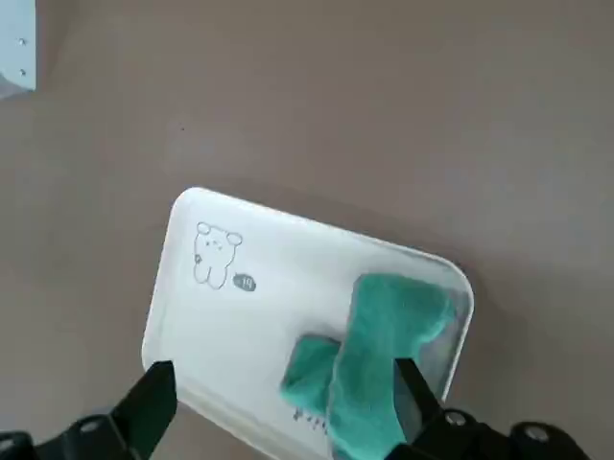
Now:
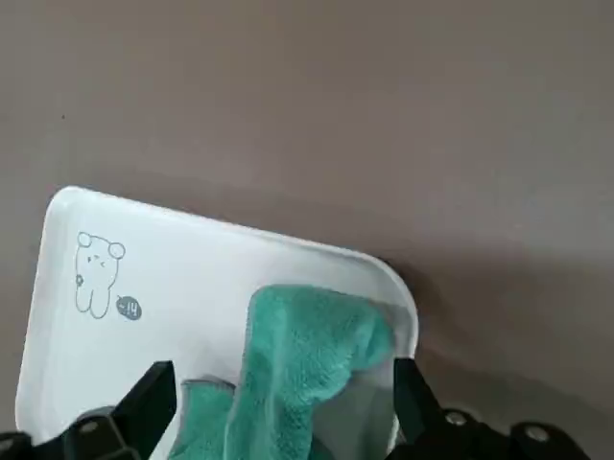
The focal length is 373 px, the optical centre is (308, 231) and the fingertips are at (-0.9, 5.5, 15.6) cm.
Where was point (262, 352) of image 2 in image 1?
[366, 317]
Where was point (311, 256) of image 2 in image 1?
[397, 254]
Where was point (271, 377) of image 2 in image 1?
[374, 333]
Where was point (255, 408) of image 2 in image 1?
[362, 353]
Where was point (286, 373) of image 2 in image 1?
[386, 331]
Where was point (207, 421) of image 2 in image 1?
[314, 363]
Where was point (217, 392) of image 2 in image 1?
[321, 344]
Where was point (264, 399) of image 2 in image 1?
[369, 347]
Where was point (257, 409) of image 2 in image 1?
[364, 353]
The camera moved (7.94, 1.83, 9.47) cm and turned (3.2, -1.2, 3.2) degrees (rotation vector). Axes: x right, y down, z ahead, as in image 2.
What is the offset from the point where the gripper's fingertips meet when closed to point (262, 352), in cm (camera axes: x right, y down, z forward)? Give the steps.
Same point in image 1: (366, 317)
Lens distortion: small
Corrected for the turn = (366, 317) rotated by (-3.2, 1.2, -3.2) degrees = (380, 336)
Parallax in x = 380 − 262 = 118 px
Pixels from centre = 380 − 308 = 72 px
Depth = (focal length × move right − pixels from centre × move ahead) / parallax = (373 × 7.94 − 72 × 9.47) / 118 = (2961.62 − 681.84) / 118 = 2279.78 / 118 = 19.3 cm
Right of the camera = (x − centre x) × depth / focal length = (262 − 308) × 19.3 / 373 = -2.4 cm
Down from the camera = (y − centre y) × depth / focal length = (352 − 231) × 19.3 / 373 = 6.3 cm
From the fingertips = (right, down, depth) − fingertips = (-2.4, 6.3, 19.3) − (-0.9, 5.5, 15.6) = (-1.5, 0.8, 3.7) cm
Would closing now pinch that exact spot? no
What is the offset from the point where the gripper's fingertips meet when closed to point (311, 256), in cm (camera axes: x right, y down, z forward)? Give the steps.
Same point in image 1: (397, 254)
Lens distortion: small
Corrected for the turn = (397, 254) rotated by (-3.2, 1.2, -3.2) degrees = (407, 270)
Parallax in x = 407 − 311 = 96 px
Pixels from centre = 407 − 308 = 99 px
Depth = (focal length × move right − pixels from centre × move ahead) / parallax = (373 × 7.94 − 99 × 9.47) / 96 = (2961.62 − 937.53) / 96 = 2024.09 / 96 = 21.1 cm
Right of the camera = (x − centre x) × depth / focal length = (311 − 308) × 21.1 / 373 = 0.2 cm
Down from the camera = (y − centre y) × depth / focal length = (256 − 231) × 21.1 / 373 = 1.4 cm
From the fingertips = (right, down, depth) − fingertips = (0.2, 1.4, 21.1) − (-0.9, 5.5, 15.6) = (1.1, -4.1, 5.5) cm
Would closing now pinch that exact spot? no
